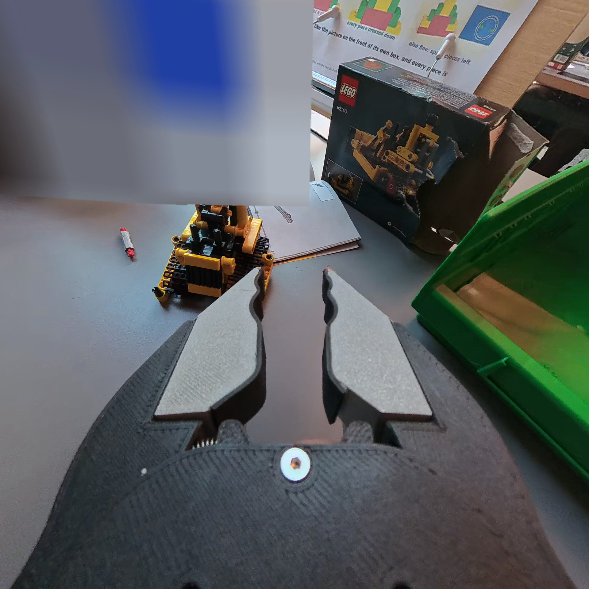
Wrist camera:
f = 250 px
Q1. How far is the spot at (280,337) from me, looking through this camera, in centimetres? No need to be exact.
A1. 19

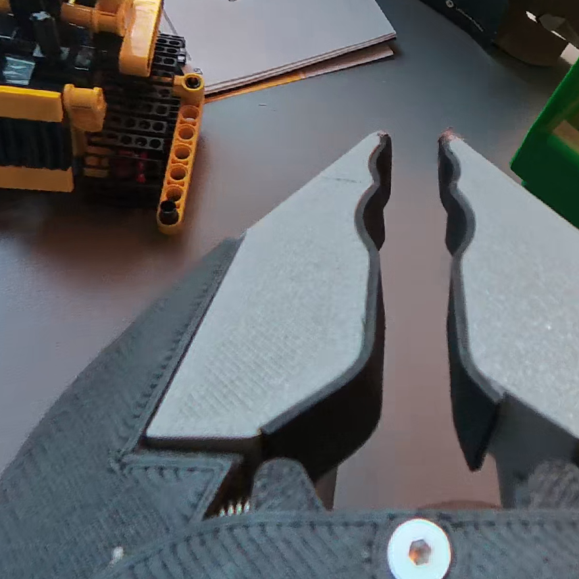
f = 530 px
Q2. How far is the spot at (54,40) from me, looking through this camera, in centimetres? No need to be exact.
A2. 15

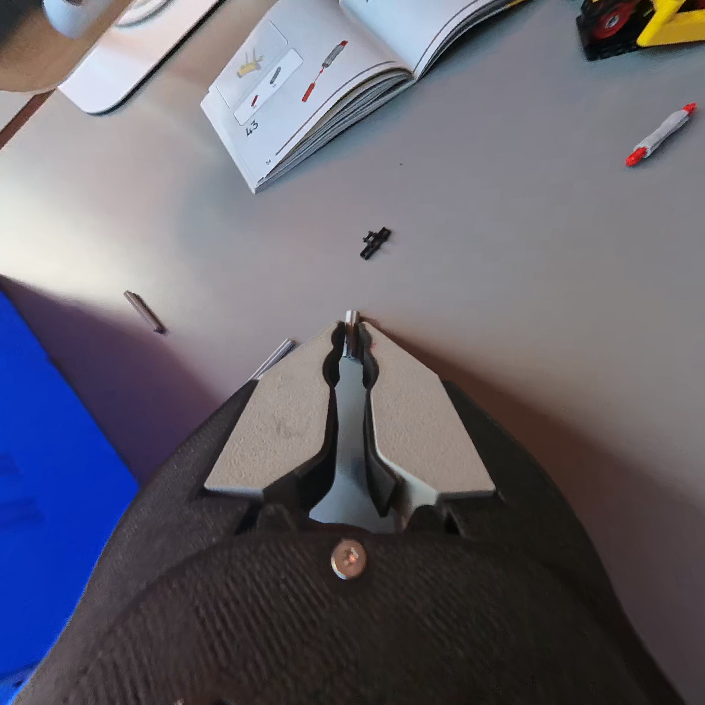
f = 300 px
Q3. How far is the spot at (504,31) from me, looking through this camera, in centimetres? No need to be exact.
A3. 18

